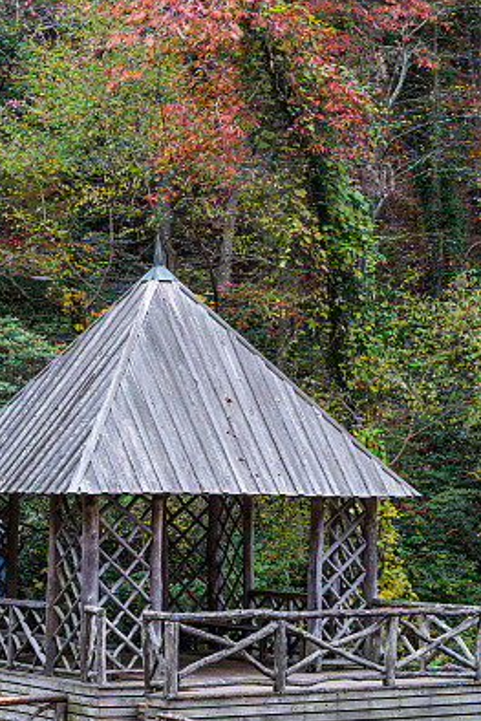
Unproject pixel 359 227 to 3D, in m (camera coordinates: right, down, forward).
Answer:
(1.61, -1.79, 18.81)

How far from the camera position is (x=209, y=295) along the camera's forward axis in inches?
917

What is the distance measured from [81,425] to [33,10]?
41.3 feet

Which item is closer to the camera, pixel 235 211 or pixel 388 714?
pixel 388 714

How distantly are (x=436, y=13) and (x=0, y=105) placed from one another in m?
7.08

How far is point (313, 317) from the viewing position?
19.5 metres

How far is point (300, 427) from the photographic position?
48.4ft

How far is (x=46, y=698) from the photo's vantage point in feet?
41.5

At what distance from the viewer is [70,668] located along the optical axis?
13856mm

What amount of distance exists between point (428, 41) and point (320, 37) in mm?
8831

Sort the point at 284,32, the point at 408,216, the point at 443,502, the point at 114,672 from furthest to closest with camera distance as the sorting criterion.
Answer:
1. the point at 408,216
2. the point at 443,502
3. the point at 284,32
4. the point at 114,672

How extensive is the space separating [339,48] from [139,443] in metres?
8.45

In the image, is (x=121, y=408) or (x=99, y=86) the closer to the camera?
(x=121, y=408)

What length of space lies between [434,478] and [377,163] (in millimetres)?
5416

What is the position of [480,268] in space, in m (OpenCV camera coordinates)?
(4.59, -1.77, 26.59)

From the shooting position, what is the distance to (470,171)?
85.7ft

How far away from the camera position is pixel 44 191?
22072mm

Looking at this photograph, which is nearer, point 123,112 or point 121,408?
point 121,408

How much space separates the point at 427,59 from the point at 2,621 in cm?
1223

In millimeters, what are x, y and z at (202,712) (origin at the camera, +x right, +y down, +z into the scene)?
(-349, 3199, 12626)

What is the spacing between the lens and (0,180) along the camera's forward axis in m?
22.6

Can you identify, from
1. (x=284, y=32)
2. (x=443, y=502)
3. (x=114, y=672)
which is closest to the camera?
(x=114, y=672)

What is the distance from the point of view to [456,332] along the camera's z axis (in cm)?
2017
